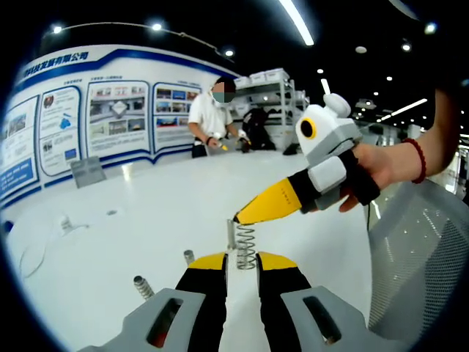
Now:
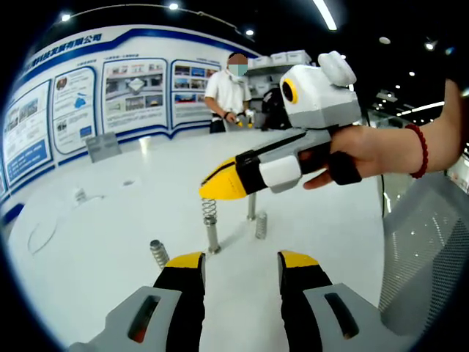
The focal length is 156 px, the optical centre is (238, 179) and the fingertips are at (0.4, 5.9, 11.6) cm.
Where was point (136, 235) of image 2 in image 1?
[121, 267]
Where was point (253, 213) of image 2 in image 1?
[234, 242]
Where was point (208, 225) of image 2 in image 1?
[187, 259]
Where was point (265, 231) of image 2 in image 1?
[249, 261]
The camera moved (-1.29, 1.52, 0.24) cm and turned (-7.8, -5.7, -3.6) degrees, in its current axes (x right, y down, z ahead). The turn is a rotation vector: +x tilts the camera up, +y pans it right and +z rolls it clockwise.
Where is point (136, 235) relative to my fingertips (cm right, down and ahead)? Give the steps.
Same point in image 1: (121, 267)
Lens distortion: too large to triangulate
Depth ≈ 20.8 cm
Right of the camera ≈ -17.0 cm
Down from the camera ≈ 9.2 cm
From the fingertips = (right, down, depth) - fingertips = (-17.0, 9.2, 20.8) - (0.4, 5.9, 11.6) = (-17.4, 3.3, 9.2) cm
Between the fingers? no
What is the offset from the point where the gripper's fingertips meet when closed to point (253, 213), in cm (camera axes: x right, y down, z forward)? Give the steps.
Same point in image 1: (234, 242)
Lens distortion: small
Corrected for the turn = (234, 242) rotated by (7.8, 5.7, 3.6) degrees = (246, 219)
Disparity in x = 246 - 253 = -7 px, too small to triangulate
Depth ≈ 25.7 cm
Right of the camera = (x - centre x) * depth / focal length = (253 - 238) * 25.7 / 156 = 2.5 cm
Down from the camera = (y - centre y) * depth / focal length = (213 - 179) * 25.7 / 156 = 5.6 cm
From the fingertips = (right, down, depth) - fingertips = (2.5, 5.6, 25.7) - (0.4, 5.9, 11.6) = (2.1, -0.3, 14.1) cm
Between the fingers? no
